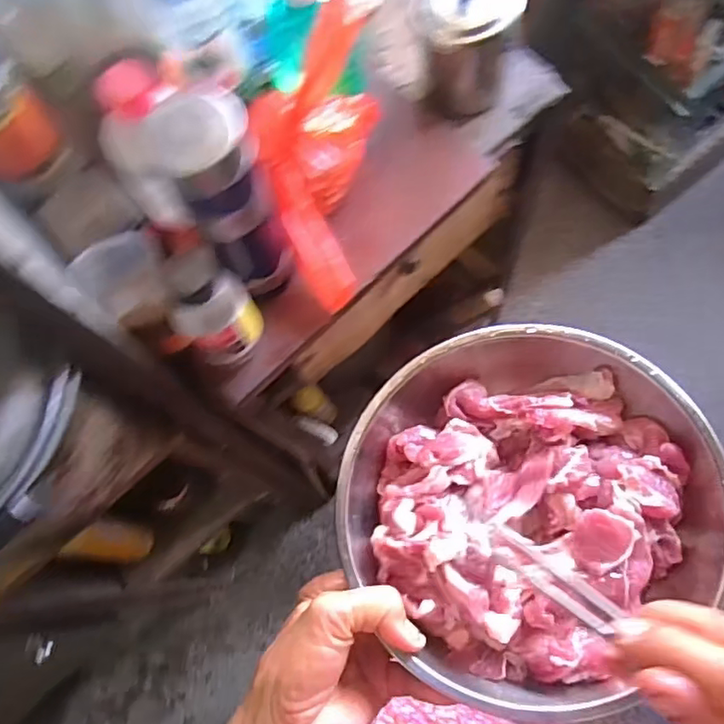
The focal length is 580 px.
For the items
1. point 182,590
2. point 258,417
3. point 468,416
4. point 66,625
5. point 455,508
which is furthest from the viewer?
point 182,590

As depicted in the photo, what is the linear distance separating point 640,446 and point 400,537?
0.479ft

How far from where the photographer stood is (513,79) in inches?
24.37

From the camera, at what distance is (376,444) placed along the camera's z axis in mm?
345

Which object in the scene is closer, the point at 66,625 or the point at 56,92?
the point at 56,92

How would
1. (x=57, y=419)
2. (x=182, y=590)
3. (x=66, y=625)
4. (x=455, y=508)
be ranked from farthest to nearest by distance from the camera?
(x=182, y=590) > (x=66, y=625) > (x=57, y=419) > (x=455, y=508)

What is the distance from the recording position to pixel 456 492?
31.4 cm

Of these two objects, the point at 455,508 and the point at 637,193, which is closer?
the point at 455,508

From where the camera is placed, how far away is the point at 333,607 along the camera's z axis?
27.4 cm

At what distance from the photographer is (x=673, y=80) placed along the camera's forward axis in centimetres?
108.6

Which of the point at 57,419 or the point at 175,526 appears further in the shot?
the point at 175,526

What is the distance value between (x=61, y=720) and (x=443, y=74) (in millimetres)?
1313

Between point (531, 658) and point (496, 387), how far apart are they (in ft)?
0.533

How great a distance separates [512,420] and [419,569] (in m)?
0.101

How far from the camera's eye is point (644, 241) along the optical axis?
1493mm

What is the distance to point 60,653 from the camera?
84.5 centimetres

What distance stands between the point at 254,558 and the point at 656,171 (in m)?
1.197

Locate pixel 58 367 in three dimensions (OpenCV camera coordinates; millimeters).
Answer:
(-205, 6, 398)

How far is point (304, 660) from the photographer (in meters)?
0.264

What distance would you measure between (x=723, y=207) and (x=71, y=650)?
66.04 inches

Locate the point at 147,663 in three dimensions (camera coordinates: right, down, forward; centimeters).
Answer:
(-44.6, 63.0, 115.8)

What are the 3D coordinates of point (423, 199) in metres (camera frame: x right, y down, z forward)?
(0.062, -0.157, 0.592)

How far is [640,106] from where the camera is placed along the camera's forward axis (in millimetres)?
1257
